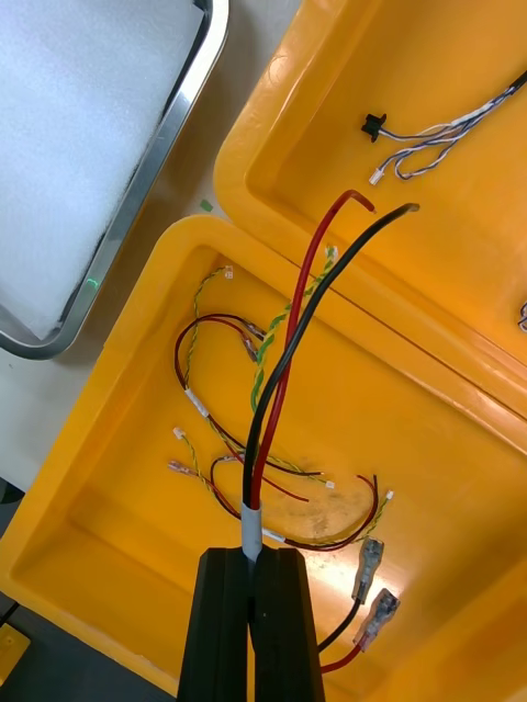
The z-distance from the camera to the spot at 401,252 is 259mm.
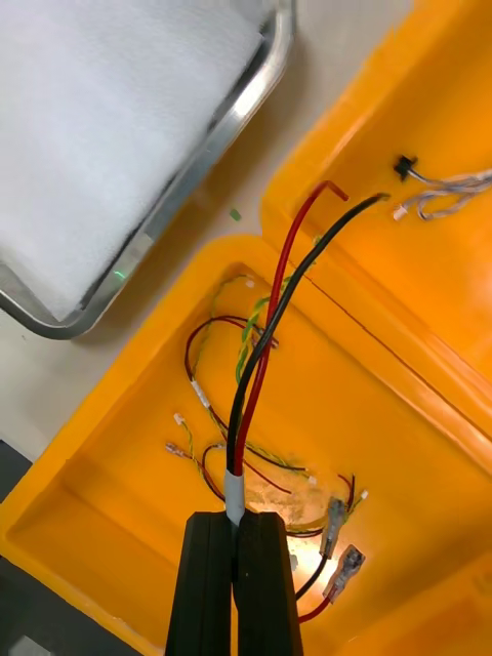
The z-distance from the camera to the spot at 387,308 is 214mm.
